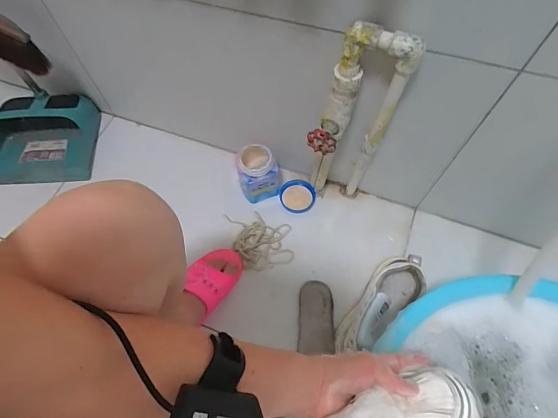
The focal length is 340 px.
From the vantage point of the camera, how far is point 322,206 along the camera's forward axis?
767mm

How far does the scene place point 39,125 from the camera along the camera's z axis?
0.809m

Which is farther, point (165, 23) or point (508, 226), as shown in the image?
point (508, 226)

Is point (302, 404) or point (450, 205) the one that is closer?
point (302, 404)

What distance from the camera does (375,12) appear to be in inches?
16.06

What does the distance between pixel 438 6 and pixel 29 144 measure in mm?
875

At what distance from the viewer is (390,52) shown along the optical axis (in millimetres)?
430

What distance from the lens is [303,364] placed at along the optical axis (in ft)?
1.208

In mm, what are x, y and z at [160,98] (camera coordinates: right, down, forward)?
(-282, -264, 801)

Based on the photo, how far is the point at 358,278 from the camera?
682 millimetres

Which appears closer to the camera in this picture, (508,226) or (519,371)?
(519,371)

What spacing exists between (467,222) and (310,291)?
351 mm

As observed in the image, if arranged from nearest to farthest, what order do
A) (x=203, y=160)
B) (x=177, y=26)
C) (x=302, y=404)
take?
1. (x=302, y=404)
2. (x=177, y=26)
3. (x=203, y=160)

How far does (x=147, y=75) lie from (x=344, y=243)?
55.8cm

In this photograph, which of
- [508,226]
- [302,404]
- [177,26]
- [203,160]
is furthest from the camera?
[203,160]

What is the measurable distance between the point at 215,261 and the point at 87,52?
1.663 ft

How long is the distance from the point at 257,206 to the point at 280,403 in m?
0.483

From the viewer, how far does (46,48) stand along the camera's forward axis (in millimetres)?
692

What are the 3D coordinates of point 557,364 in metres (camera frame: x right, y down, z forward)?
(0.367, 0.205, 0.468)

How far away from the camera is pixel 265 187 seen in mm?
722

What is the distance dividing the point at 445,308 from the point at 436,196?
0.884 feet

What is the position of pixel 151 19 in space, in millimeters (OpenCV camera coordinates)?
(-216, -321, 570)

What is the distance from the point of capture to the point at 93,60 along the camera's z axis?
71.1cm
